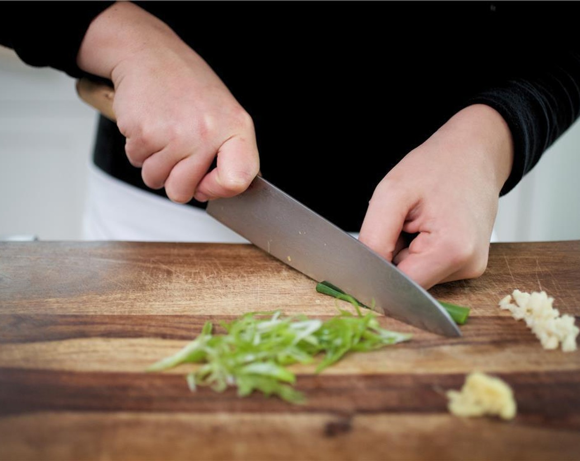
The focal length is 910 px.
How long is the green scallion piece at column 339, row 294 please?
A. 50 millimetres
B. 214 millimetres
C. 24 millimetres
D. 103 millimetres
D.
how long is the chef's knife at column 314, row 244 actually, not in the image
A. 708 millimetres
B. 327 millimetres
B.
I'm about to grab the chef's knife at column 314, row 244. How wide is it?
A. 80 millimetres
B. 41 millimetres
B.
